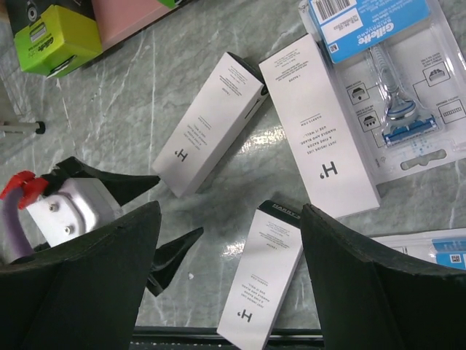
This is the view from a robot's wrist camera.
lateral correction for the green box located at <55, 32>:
215 millimetres left
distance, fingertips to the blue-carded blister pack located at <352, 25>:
208 millimetres
